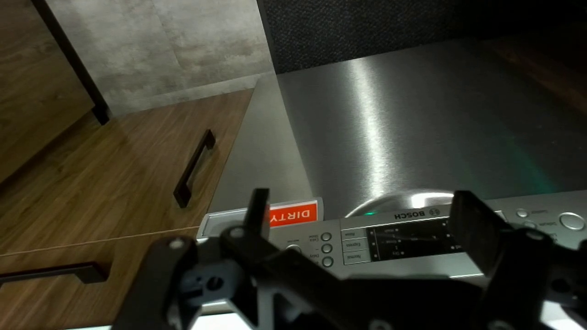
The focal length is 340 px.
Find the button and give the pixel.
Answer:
[293,247]

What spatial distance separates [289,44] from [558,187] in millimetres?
783

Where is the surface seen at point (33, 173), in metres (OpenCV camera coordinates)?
(-0.638, 0.017, 0.819)

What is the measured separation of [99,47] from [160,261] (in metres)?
1.152

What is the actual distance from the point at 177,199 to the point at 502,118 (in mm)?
554

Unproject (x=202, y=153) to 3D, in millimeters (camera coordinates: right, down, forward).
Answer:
(-199, -26, 717)

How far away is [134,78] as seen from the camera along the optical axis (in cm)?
108.0

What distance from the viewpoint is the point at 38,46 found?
0.871 meters

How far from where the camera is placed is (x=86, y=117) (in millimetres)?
1008

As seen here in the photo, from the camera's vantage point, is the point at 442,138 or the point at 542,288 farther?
the point at 442,138

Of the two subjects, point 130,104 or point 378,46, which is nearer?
point 378,46

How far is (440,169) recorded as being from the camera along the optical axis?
1.567ft

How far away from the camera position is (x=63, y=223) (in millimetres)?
616

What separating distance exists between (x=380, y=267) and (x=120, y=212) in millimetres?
472

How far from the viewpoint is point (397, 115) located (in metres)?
0.634

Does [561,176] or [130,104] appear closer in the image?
[561,176]

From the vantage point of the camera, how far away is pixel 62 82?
92.3 cm

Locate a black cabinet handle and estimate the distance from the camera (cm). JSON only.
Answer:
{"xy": [191, 166], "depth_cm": 62.4}

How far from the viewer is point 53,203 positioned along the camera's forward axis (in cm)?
68.5
